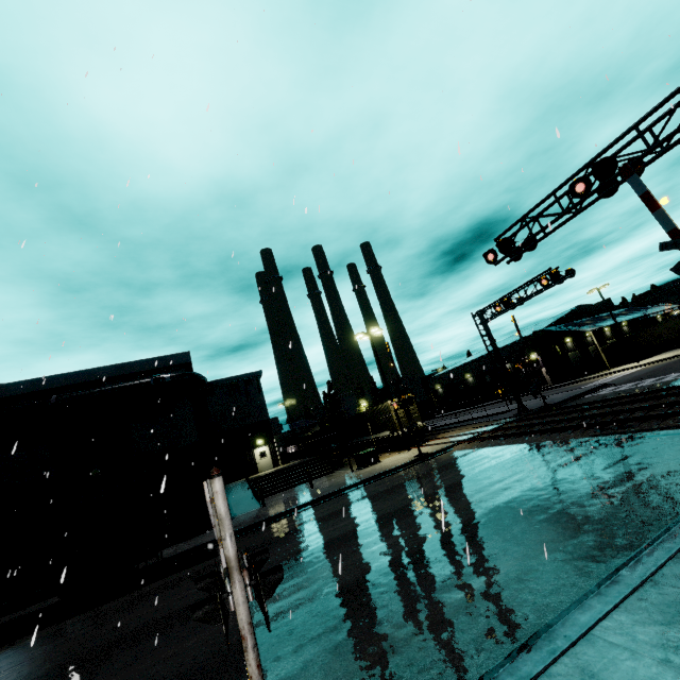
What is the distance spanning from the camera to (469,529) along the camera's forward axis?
8367 millimetres

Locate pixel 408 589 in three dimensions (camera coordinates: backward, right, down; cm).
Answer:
(-650, 131, 476)

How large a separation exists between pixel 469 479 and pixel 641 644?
10.1 metres

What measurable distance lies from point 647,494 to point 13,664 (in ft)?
53.6

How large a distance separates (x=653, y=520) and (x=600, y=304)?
6468cm

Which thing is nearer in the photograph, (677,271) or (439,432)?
(677,271)

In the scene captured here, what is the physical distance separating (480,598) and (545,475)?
21.7 ft

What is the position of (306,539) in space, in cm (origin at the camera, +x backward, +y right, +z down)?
(-1209, -119, 709)

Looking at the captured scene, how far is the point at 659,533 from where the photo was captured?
556cm

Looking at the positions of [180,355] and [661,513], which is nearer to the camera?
[661,513]

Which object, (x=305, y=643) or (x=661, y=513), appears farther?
(x=661, y=513)

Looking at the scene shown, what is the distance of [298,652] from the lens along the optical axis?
5.61 meters

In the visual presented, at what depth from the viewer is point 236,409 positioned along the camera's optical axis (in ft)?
169

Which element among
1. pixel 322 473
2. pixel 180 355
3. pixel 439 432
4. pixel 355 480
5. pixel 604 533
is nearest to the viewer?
pixel 604 533

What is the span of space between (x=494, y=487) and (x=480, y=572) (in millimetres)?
5453

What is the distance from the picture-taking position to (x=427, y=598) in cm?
597

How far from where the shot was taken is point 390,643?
5.11 meters

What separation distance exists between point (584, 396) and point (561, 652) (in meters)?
28.9

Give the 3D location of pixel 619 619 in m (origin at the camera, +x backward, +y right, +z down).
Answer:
(-3.83, 3.16, 3.16)

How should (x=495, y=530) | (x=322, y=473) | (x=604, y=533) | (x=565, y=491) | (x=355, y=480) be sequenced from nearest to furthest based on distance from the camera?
1. (x=604, y=533)
2. (x=495, y=530)
3. (x=565, y=491)
4. (x=355, y=480)
5. (x=322, y=473)

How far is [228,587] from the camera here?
7.88ft

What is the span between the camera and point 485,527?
323 inches

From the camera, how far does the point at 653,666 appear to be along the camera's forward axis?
3172mm
